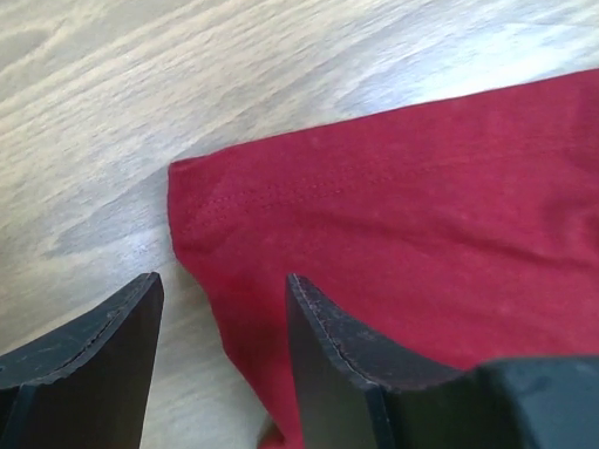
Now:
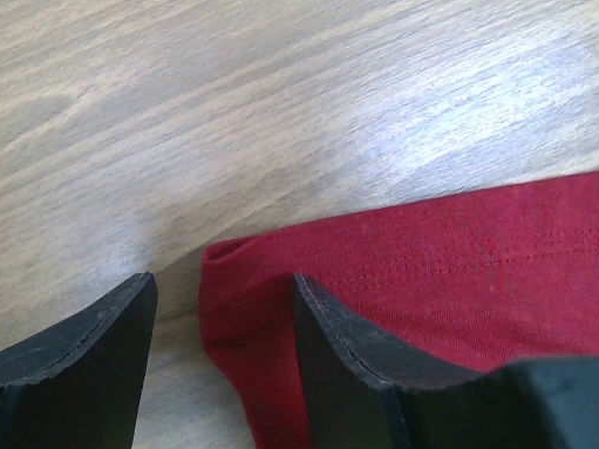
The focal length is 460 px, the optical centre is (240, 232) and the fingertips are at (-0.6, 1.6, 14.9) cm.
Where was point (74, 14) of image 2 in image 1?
out of view
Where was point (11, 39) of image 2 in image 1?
out of view
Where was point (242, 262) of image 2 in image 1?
[205, 173]
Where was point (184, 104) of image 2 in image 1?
[149, 33]
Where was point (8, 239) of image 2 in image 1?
out of view
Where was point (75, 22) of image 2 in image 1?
out of view
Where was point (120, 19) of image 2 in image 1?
out of view
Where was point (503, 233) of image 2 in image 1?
[442, 142]
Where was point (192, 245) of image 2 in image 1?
[163, 161]
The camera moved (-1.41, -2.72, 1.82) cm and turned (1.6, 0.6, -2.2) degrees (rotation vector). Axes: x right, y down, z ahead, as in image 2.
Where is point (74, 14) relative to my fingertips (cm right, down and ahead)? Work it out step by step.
Match in image 1: out of view, so can't triangulate
Depth by eye ~ 14.6 cm
Right of the camera = (x - centre x) * depth / focal length = (74 - 240) * 14.6 / 460 = -5.3 cm
Down from the camera = (y - centre y) * depth / focal length = (14 - 232) * 14.6 / 460 = -6.9 cm
From the fingertips = (right, down, depth) - fingertips = (-5.3, -6.9, 14.6) - (-0.6, 1.6, 14.9) = (-4.7, -8.5, -0.3) cm
Would closing now pinch that exact spot? no
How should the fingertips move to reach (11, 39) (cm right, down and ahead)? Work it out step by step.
Match in image 1: out of view, so can't triangulate
Depth by eye ~ 14.7 cm
Right of the camera ~ -7.4 cm
Down from the camera ~ -6.3 cm
From the fingertips = (right, down, depth) - fingertips = (-7.4, -6.3, 14.7) - (-0.6, 1.6, 14.9) = (-6.8, -7.9, -0.2) cm
Would closing now pinch that exact spot? no
